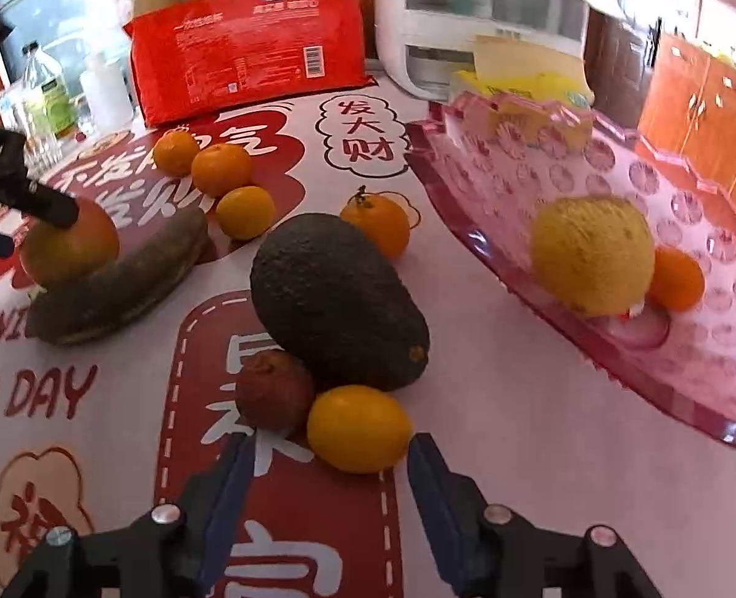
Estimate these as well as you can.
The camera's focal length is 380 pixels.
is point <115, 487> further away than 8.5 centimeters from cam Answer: yes
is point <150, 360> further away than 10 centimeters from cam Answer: yes
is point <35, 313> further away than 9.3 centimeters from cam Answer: yes
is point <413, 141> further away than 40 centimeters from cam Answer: no
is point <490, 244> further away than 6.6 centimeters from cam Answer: yes
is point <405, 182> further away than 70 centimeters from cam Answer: no
